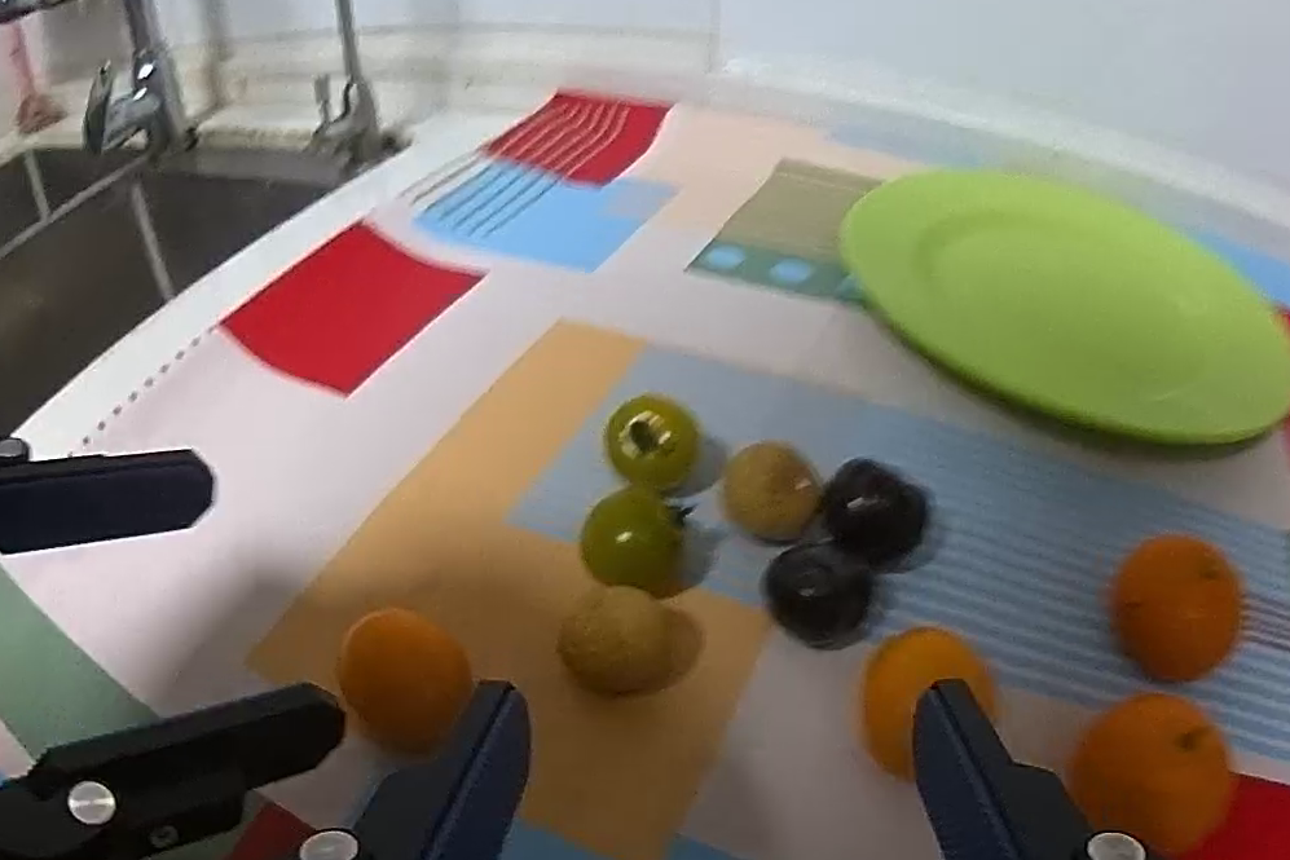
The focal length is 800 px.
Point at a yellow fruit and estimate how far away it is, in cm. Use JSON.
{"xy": [906, 661], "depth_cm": 17.3}
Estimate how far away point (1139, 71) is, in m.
0.351
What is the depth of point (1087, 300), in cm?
33.4
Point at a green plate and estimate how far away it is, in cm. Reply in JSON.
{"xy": [1057, 299], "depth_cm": 33.2}
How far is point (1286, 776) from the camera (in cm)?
17.1
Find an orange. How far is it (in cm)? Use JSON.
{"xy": [1150, 772], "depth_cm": 14.6}
